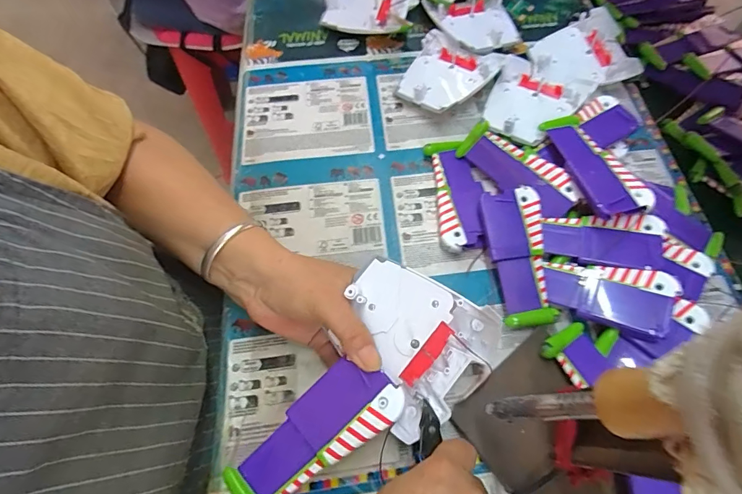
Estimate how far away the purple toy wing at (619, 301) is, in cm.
33.4
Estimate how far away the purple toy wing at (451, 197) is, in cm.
39.2
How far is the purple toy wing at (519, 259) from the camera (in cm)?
35.0
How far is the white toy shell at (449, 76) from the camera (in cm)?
45.7
